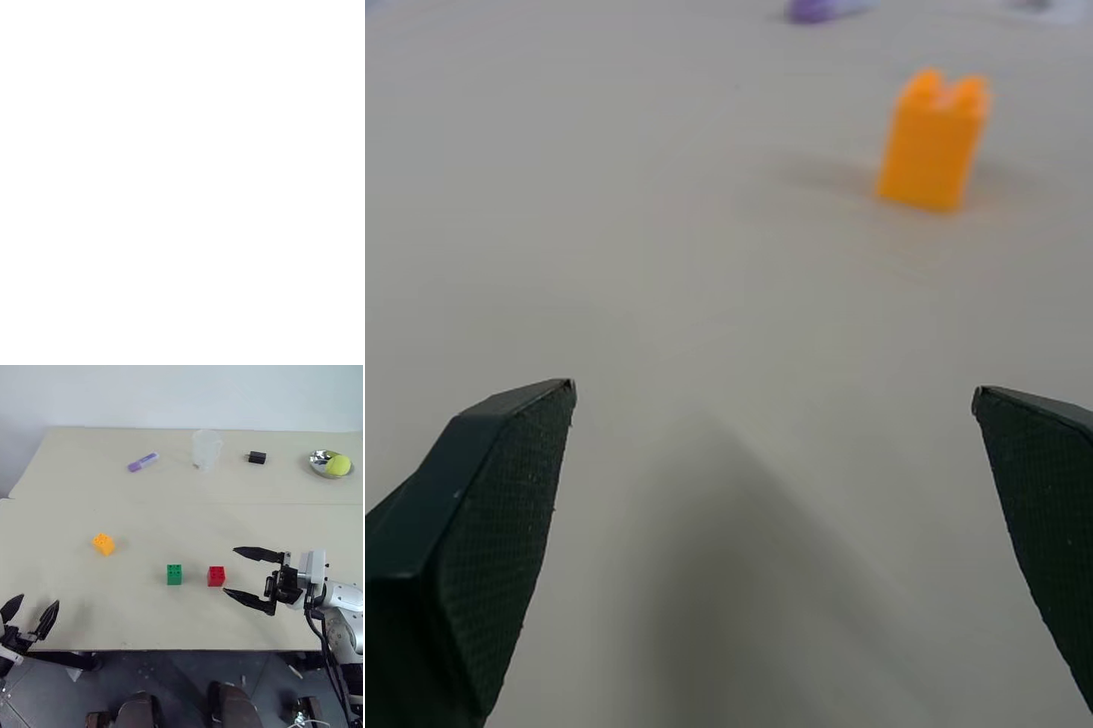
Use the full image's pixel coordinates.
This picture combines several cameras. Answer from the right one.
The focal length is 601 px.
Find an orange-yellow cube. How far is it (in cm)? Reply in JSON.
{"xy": [933, 137], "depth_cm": 22.1}
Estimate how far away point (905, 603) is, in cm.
11.6
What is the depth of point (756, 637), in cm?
11.1
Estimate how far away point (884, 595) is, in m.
0.118
